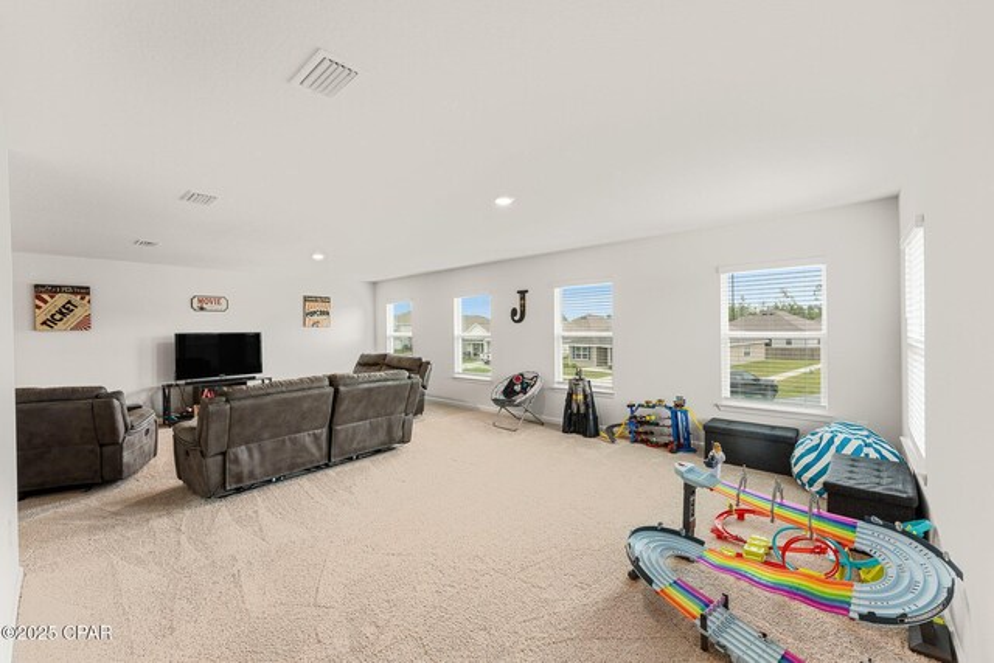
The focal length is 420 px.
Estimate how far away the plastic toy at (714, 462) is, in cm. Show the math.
Opposite edges: (719, 443), (711, 472)
Real size ≈ 19.0 cm
Size in pixels = √((719 - 711)² + (472 - 443)²) = 30 px
Distance from the camera = focal length · real size / size in pixels = 420 · 19.0 / 30 = 266.0 cm
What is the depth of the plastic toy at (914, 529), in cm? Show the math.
Opposite edges: (902, 529), (931, 524)
Real size ≈ 15.9 cm
Size in pixels = √((931 - 902)² + (529 - 524)²) = 29 px
Distance from the camera = focal length · real size / size in pixels = 420 · 15.9 / 29 = 230.3 cm
